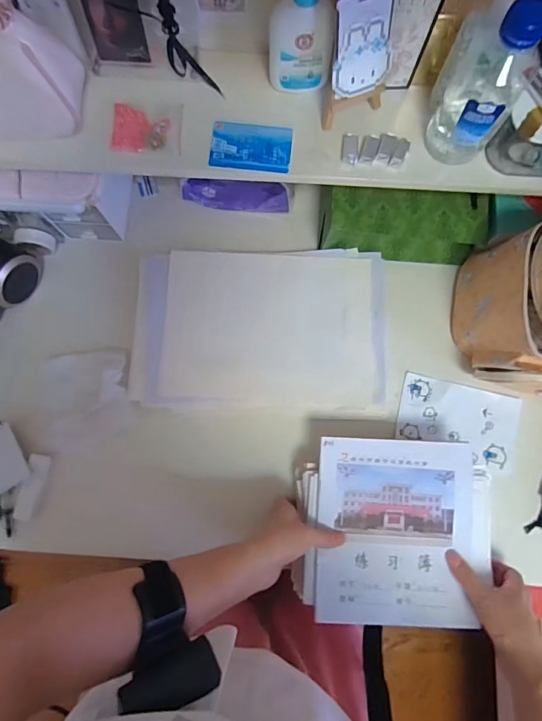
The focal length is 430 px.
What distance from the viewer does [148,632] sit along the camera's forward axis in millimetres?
319

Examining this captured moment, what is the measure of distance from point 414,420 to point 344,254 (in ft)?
0.78

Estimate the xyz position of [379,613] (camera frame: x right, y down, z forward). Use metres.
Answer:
(0.113, 0.264, 0.455)

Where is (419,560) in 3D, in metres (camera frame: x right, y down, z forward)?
(0.162, 0.217, 0.472)

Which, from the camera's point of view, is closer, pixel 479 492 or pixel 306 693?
pixel 306 693

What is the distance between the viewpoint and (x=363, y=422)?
1.773 feet

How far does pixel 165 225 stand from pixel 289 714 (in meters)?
0.57

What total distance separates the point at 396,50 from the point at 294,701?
0.60 meters

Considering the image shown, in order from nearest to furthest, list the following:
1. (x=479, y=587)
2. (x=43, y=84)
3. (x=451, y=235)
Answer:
(x=43, y=84), (x=479, y=587), (x=451, y=235)

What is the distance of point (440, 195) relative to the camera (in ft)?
1.72

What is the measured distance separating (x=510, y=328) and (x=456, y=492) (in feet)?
0.62

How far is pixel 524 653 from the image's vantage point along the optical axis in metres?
0.39

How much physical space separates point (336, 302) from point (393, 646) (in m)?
1.03

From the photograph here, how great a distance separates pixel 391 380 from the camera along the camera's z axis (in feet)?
1.80

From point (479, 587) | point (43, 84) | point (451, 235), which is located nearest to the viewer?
point (43, 84)

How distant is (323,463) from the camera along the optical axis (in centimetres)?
47.8

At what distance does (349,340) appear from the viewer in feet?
1.82

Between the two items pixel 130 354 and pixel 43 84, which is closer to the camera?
pixel 43 84

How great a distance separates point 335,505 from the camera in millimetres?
472

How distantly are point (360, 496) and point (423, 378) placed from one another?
182mm

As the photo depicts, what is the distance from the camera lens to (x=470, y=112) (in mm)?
376

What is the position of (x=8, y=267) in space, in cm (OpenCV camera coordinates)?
(-31.5, -11.2, 50.7)
